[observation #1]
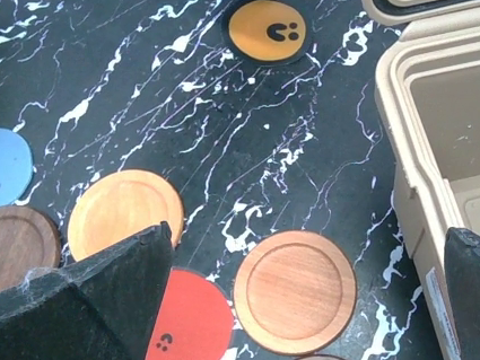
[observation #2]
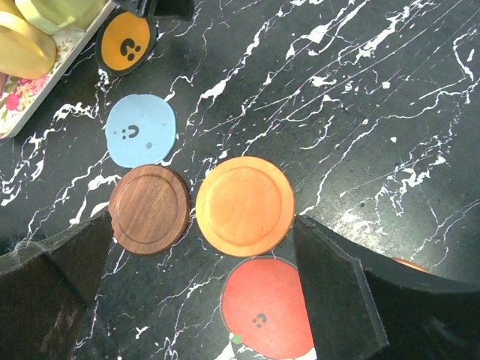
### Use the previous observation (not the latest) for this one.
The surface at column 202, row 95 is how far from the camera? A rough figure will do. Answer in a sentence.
The surface at column 202, row 95 sits 442 millimetres from the camera.

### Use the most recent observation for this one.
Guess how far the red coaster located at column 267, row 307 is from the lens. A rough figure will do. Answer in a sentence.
The red coaster located at column 267, row 307 has a depth from the camera of 273 millimetres.

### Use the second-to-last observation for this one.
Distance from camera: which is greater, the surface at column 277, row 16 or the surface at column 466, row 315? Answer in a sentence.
Given the surface at column 277, row 16 and the surface at column 466, row 315, the farther one from the lens is the surface at column 277, row 16.

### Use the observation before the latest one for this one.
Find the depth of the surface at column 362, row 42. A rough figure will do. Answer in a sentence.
The estimated depth of the surface at column 362, row 42 from the camera is 432 millimetres.

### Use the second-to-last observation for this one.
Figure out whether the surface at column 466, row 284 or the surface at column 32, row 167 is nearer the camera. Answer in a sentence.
Of the two, the surface at column 32, row 167 and the surface at column 466, row 284, the one nearest the camera is the surface at column 466, row 284.

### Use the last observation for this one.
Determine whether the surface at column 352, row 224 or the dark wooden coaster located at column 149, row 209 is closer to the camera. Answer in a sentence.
Between the surface at column 352, row 224 and the dark wooden coaster located at column 149, row 209, the one more in the foreground is the surface at column 352, row 224.

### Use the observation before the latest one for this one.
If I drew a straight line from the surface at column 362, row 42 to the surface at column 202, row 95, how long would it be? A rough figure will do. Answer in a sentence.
Measured point to point, the surface at column 362, row 42 and the surface at column 202, row 95 are 150 millimetres apart.

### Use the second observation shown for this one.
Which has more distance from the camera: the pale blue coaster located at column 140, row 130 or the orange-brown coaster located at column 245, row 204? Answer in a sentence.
For the orange-brown coaster located at column 245, row 204 versus the pale blue coaster located at column 140, row 130, the deeper object is the pale blue coaster.

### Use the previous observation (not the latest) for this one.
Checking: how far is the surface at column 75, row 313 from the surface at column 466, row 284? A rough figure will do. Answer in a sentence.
Between the surface at column 75, row 313 and the surface at column 466, row 284, the distance is 90 millimetres.

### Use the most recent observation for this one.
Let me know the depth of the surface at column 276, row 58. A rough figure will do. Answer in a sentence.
Looking through the camera, the surface at column 276, row 58 is about 317 millimetres away.

